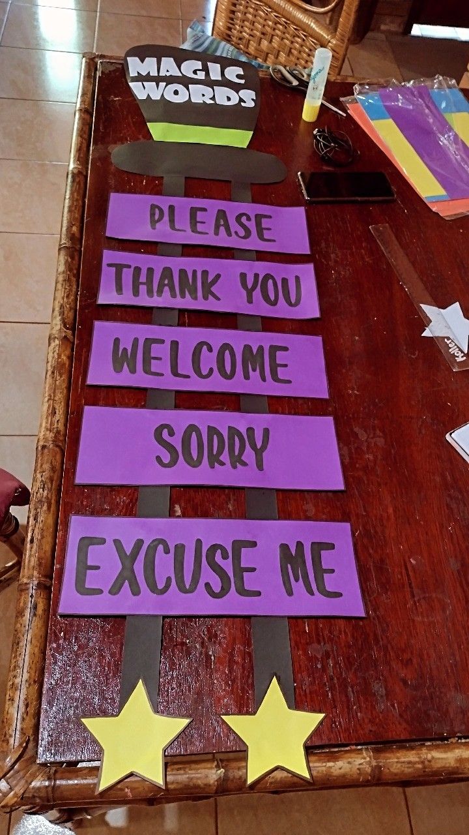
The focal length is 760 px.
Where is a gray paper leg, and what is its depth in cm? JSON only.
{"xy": [148, 506], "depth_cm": 91.9}
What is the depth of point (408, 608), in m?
0.901
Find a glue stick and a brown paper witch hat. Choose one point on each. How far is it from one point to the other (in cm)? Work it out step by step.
Glue stick: pixel (316, 84), depth ≈ 126.6 cm
Brown paper witch hat: pixel (195, 116), depth ≈ 127.4 cm
Offset across the image ≈ 20.9 cm
Depth offset = 127.4 - 126.6 = 0.8 cm
Straight-line distance = √(offset across the image² + depth offset²) = √(20.9² + 0.8²) = 20.9 cm
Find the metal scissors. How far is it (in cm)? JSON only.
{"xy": [297, 82], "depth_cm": 134.9}
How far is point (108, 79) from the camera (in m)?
1.314
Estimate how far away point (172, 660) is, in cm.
84.7
